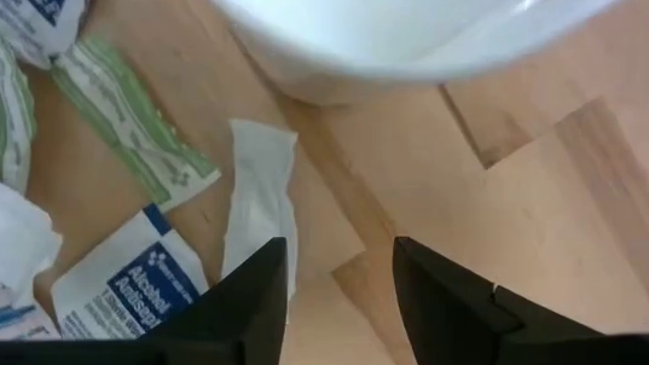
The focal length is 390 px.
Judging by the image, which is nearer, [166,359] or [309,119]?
[166,359]

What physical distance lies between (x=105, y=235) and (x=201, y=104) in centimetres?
4.8

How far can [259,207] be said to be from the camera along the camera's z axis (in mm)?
118

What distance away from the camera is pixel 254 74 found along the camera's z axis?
0.117 meters

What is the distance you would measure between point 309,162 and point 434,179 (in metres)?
0.039

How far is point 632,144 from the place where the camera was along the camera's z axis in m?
0.127

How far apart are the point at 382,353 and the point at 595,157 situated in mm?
91

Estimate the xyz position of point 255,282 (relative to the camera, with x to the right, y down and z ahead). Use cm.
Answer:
(-1.4, 2.0, 7.7)

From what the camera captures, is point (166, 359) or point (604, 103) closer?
point (166, 359)

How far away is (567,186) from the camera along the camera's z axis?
0.412ft

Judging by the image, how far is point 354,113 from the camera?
0.393 ft

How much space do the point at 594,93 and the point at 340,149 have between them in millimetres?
82

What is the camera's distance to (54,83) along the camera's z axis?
110 mm

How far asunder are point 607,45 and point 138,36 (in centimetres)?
14.3

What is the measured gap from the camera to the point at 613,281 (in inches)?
5.05

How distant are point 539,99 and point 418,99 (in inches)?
1.51

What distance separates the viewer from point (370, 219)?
121 millimetres

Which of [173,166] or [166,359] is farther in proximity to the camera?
[173,166]

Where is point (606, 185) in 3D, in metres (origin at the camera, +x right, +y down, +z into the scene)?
(0.089, 0.001, 0.127)

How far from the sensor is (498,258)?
125 millimetres

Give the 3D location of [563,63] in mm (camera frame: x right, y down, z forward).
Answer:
(74, -37, 124)
